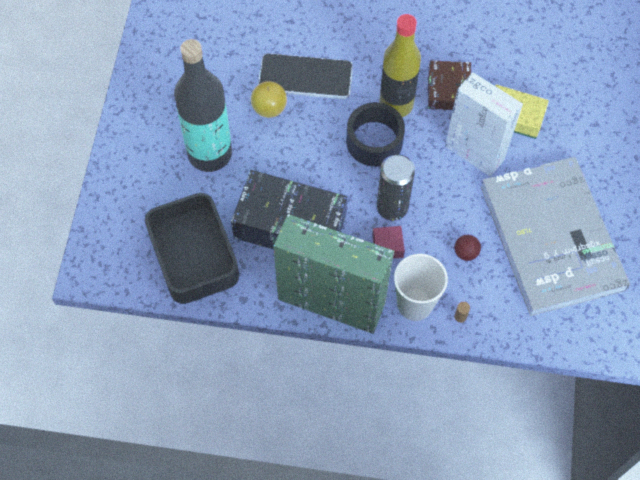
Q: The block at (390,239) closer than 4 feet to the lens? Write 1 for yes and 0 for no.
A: 0
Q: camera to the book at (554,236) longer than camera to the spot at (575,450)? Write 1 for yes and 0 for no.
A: 0
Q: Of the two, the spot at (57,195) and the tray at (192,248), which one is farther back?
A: spot at (57,195)
